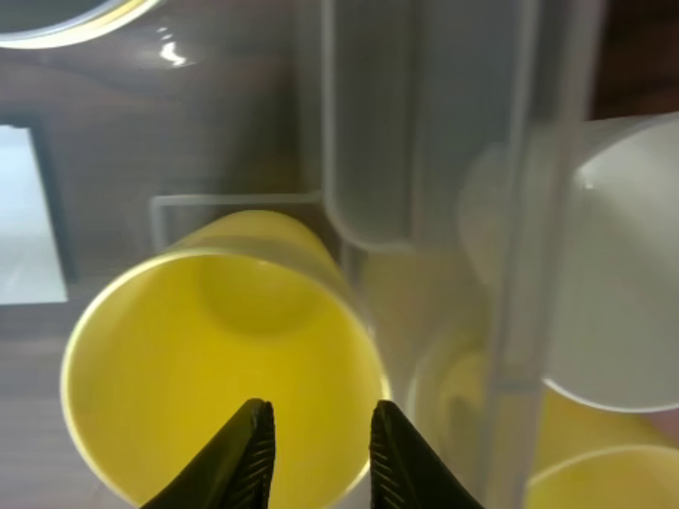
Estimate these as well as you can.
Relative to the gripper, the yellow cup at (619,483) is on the right.
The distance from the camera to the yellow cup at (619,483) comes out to 179 mm.
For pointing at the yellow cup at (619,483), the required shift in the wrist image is down.
